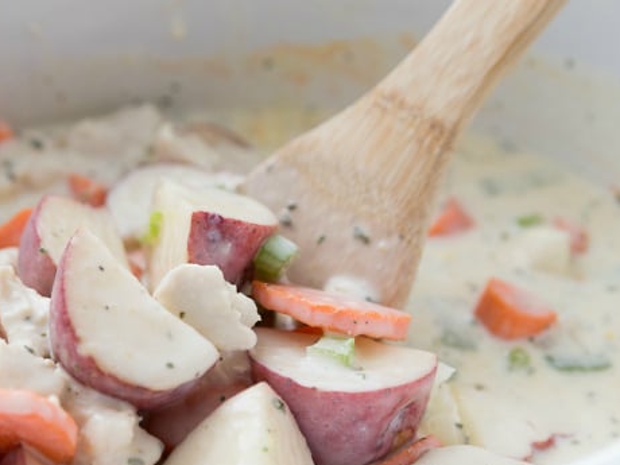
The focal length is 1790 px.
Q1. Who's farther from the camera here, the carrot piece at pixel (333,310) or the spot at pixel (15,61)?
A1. spot at pixel (15,61)

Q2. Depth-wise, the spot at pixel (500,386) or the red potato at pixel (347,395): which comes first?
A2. red potato at pixel (347,395)

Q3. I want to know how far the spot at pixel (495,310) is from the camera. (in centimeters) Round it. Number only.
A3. 46

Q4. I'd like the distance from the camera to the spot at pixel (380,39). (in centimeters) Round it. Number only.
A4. 52

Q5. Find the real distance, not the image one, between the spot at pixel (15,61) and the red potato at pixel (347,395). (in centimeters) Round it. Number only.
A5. 18

